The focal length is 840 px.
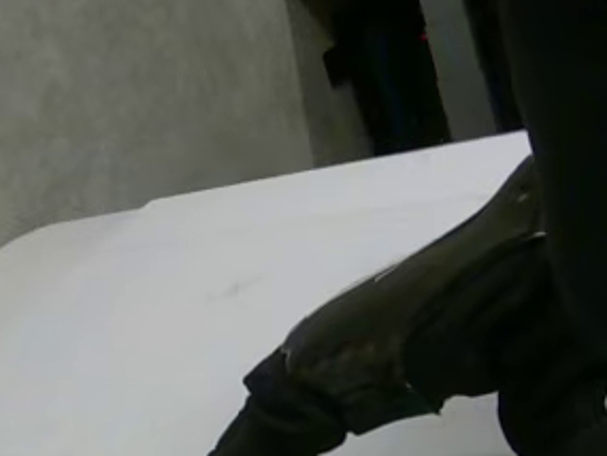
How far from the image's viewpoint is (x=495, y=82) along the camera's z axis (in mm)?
1738

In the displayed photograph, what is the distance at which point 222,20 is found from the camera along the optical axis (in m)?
1.462

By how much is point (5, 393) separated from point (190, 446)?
0.184 m

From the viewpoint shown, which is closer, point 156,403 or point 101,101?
point 156,403

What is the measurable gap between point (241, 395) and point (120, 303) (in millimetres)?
206

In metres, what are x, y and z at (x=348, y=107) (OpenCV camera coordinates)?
(0.097, -0.278, 1.981)

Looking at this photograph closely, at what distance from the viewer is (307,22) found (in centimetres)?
180.9

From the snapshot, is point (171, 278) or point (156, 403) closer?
point (156, 403)

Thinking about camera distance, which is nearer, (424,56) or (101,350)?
(101,350)

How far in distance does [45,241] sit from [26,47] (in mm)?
274

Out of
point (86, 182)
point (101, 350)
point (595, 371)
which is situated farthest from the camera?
point (86, 182)

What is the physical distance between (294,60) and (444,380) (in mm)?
1541

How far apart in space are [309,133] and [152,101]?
1.892 feet

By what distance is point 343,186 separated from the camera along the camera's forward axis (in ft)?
2.353

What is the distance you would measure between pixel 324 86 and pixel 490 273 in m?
1.657

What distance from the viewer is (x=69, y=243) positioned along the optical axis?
32.16 inches

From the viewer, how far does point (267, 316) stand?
1.716ft

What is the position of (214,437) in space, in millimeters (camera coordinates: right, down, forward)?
(-44, 104, 409)

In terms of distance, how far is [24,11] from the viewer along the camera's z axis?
989mm

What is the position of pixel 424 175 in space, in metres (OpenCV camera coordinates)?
(0.093, -0.041, 0.680)

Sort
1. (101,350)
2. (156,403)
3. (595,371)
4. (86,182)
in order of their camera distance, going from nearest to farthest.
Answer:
(595,371), (156,403), (101,350), (86,182)

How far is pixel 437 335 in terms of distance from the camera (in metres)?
0.231

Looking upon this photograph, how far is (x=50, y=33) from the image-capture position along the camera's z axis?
103.1cm
